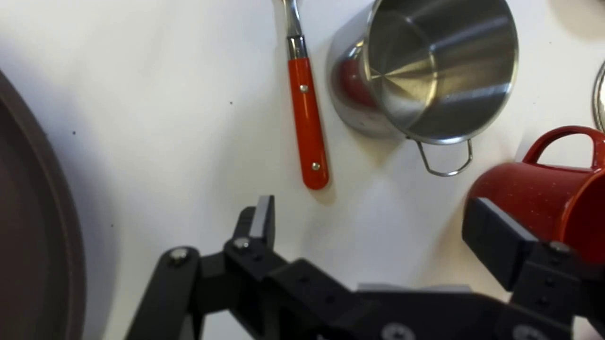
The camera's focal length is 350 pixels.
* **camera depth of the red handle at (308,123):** 8.8 inches.
